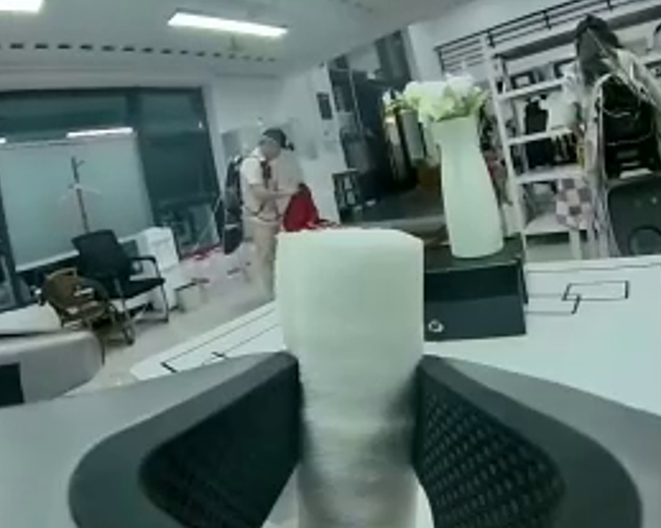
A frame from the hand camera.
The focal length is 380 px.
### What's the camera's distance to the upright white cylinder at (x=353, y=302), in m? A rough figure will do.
About 0.08 m.

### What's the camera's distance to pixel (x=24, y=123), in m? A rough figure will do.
About 3.40 m.

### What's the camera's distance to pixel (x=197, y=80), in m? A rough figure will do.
About 4.57 m.

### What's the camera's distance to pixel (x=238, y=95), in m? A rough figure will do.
About 4.80 m.

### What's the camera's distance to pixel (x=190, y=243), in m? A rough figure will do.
About 4.72 m.

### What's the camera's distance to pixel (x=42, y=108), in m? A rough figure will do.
About 3.51 m.

